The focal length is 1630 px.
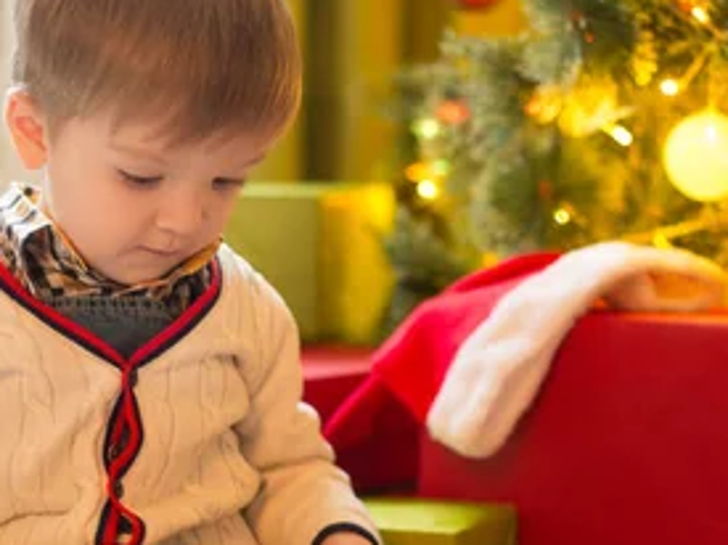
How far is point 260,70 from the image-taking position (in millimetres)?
1049

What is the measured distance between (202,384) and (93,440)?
9 cm

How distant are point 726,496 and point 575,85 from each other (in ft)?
1.49

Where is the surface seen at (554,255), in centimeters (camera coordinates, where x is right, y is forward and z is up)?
(18, 157, 2)

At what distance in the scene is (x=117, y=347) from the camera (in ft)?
3.68

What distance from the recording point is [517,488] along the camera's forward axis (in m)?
1.42

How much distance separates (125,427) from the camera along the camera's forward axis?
1106 mm

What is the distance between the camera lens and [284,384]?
122cm

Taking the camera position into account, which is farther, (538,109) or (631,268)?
(538,109)

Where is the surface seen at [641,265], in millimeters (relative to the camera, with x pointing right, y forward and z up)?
(241, 1415, 6)

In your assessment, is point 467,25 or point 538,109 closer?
point 538,109

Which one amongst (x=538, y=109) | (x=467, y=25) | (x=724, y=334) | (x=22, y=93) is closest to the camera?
(x=22, y=93)

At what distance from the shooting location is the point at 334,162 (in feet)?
6.83

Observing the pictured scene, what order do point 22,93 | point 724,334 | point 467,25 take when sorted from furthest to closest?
point 467,25, point 724,334, point 22,93

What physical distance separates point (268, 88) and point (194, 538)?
33cm

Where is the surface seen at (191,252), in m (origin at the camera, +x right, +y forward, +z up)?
(-0.12, 1.10, 0.01)

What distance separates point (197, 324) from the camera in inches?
45.3

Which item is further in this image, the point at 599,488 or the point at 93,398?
the point at 599,488

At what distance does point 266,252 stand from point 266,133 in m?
0.79

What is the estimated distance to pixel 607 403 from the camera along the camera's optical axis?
4.52 feet

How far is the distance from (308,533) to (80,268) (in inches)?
9.7

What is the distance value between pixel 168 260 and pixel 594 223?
29.2 inches

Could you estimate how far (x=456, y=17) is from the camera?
2.12 metres
